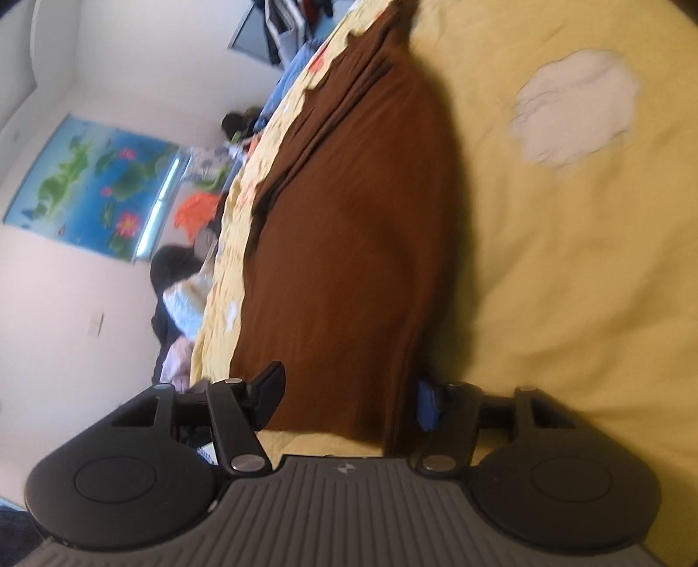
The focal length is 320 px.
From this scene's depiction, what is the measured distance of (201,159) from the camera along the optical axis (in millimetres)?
2450

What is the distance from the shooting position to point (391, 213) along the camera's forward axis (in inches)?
7.89

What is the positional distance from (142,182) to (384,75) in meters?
2.758

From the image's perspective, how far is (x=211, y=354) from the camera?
657mm

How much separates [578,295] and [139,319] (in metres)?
2.503

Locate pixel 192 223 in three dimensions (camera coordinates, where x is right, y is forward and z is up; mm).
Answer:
(-849, 1651, 381)

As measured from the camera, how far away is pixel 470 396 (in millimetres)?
85

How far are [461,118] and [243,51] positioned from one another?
291.1 cm

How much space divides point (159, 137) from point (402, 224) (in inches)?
125.08

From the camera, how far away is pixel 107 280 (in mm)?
1942

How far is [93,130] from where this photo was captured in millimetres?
2029

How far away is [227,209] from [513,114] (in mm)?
883

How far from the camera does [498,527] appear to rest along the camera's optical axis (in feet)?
0.124

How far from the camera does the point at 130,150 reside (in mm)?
2235

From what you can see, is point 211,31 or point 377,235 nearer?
point 377,235

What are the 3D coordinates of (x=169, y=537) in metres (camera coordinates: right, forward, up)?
(-0.027, 0.033, -0.037)

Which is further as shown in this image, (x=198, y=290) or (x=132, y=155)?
(x=132, y=155)

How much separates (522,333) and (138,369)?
2.442 meters

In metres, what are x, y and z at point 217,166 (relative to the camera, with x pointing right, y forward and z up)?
(-1.071, 2.459, 1.060)

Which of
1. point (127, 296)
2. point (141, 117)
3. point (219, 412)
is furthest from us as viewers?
point (141, 117)

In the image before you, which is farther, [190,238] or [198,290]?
[190,238]

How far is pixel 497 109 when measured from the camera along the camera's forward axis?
0.463 ft

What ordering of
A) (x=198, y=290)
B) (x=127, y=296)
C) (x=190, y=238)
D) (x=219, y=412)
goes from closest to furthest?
(x=219, y=412) → (x=198, y=290) → (x=190, y=238) → (x=127, y=296)
